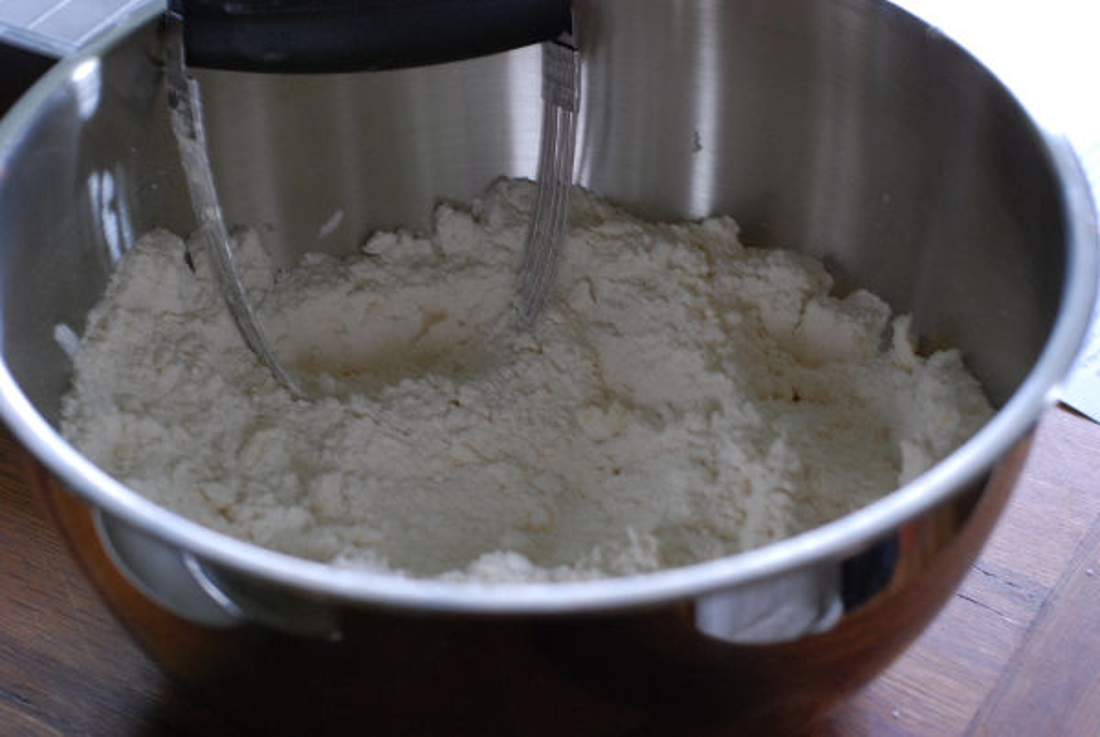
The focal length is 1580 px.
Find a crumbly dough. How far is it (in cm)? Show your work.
Location: (503, 407)
Opposite edges: (70, 393), (987, 407)
Size in pixels = sqrt((987 - 70)^2 + (407 - 393)^2) = 917 px
Physical size ≈ 20.0 cm
Distance = focal length * physical size / size in pixels = 1580 * 20.0 / 917 = 34.5 cm
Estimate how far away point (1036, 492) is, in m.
0.353
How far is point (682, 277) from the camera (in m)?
0.369
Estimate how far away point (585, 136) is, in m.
0.392
